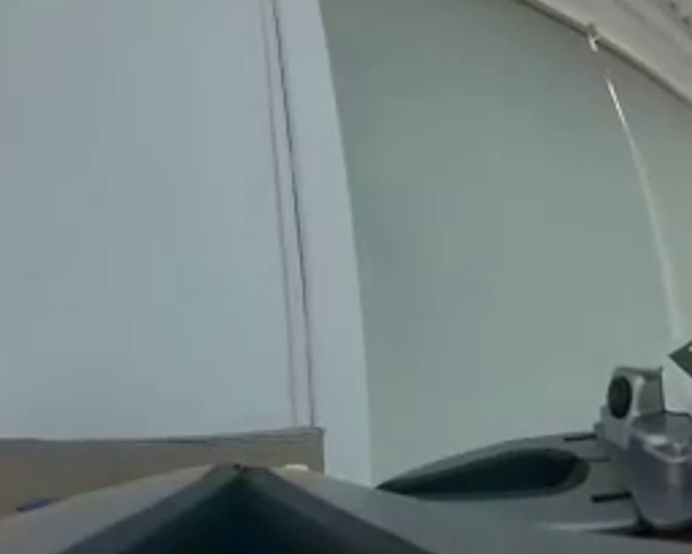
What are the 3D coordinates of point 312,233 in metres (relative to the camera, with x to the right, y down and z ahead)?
(-0.056, -0.074, 0.696)

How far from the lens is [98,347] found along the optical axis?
515 millimetres

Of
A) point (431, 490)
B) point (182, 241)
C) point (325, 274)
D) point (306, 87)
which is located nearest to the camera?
point (431, 490)

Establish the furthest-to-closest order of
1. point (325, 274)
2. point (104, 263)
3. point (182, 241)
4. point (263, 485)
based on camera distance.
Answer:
point (325, 274) > point (182, 241) > point (104, 263) > point (263, 485)

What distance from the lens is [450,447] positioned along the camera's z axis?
1056mm

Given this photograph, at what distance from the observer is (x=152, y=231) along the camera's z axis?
0.590 meters

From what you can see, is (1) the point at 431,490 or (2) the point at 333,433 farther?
(2) the point at 333,433

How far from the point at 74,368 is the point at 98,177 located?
1.020 feet

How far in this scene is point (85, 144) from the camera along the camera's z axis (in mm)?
560

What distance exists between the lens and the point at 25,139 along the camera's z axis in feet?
1.677

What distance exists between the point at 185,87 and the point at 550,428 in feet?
4.524

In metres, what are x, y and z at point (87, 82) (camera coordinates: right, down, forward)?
(-0.440, -0.353, 0.580)

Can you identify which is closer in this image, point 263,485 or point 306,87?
point 263,485

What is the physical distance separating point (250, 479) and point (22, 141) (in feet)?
2.295

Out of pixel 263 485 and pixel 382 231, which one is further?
pixel 382 231

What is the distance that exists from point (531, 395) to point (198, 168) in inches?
44.69

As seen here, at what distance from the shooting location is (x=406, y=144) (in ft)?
3.810

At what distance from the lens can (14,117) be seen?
50.6 centimetres

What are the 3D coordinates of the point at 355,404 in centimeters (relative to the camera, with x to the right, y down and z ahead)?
(2.0, 20.9, 66.7)

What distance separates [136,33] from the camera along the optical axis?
642 mm

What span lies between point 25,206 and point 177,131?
0.289 meters

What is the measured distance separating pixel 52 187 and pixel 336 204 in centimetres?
48.5

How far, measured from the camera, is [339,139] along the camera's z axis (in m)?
0.765
